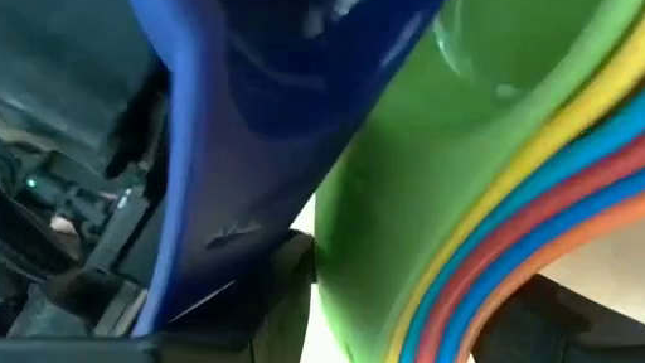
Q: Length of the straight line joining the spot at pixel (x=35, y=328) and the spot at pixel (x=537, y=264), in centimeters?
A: 10.9
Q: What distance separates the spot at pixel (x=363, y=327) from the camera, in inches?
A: 3.4
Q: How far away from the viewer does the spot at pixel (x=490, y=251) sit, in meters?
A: 0.069
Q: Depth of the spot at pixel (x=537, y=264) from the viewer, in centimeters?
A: 6.9
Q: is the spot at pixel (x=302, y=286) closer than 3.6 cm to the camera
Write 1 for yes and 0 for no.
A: 0
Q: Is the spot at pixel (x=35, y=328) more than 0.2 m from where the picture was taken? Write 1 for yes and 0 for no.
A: 0
